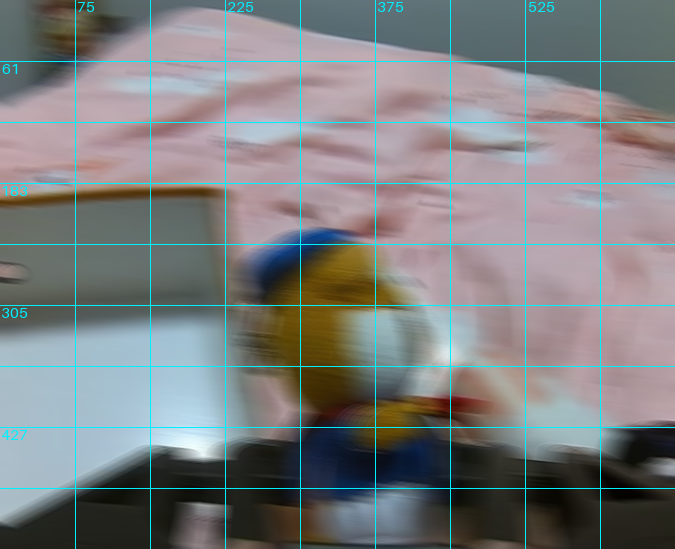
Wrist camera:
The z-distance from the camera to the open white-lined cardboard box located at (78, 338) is 30.6 cm.
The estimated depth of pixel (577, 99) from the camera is 95.9 cm.
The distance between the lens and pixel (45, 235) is 26.9 cm.
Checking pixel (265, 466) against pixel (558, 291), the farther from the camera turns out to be pixel (558, 291).
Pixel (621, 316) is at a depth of 28.1 cm.
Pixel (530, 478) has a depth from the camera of 8.2 cm.
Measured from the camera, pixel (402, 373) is 12.1 cm away.
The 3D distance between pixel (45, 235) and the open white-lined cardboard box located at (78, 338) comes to 8.8 cm.
